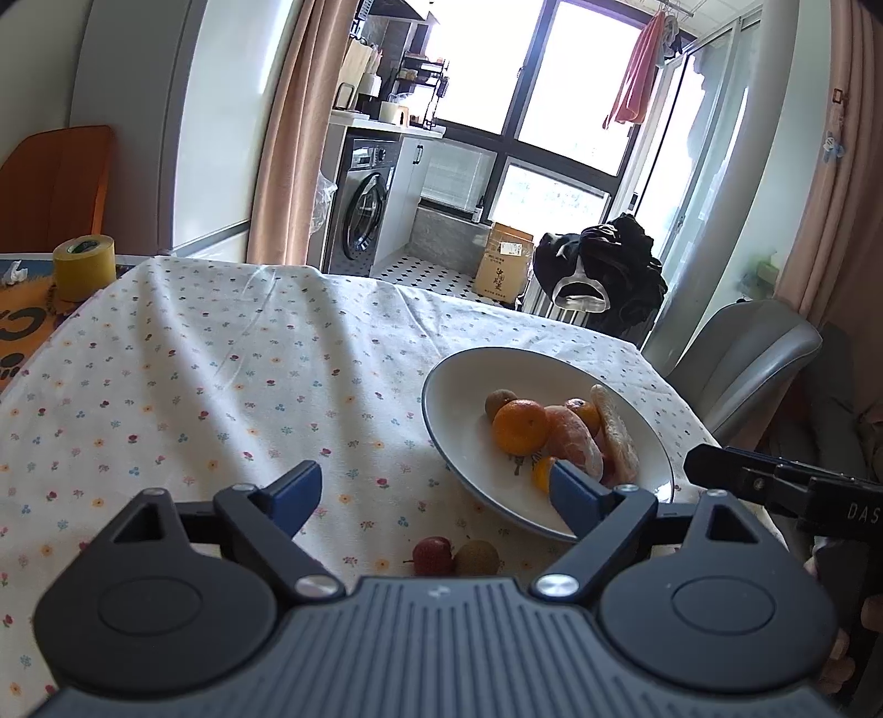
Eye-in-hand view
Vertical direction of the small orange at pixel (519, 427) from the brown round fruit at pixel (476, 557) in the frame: up
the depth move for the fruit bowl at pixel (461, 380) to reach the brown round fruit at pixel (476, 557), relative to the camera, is closer
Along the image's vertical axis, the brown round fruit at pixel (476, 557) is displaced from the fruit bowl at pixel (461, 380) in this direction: down.
